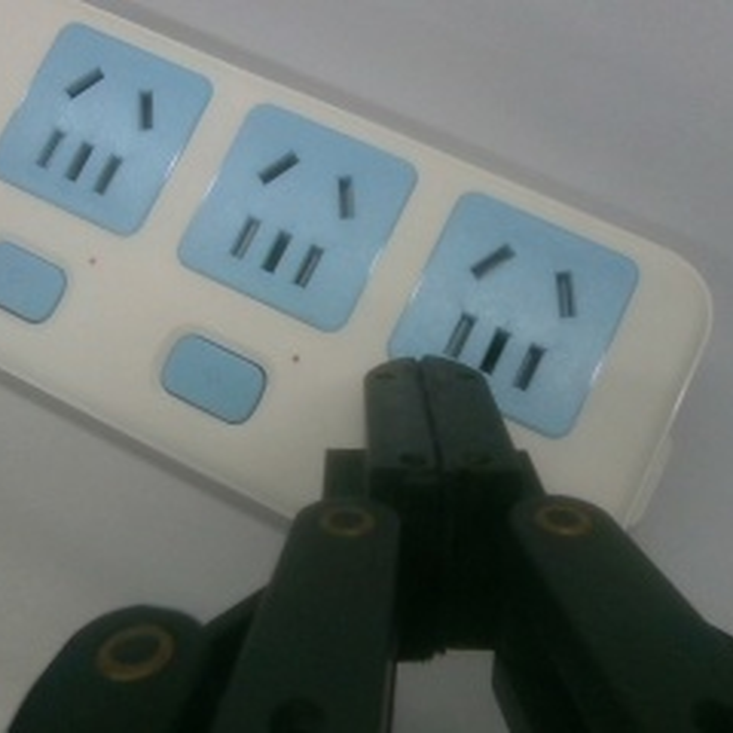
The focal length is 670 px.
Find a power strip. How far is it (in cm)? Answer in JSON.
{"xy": [169, 236], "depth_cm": 11.9}
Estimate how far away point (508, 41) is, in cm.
15.1
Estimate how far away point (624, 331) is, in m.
0.111
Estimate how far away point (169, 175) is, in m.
0.121
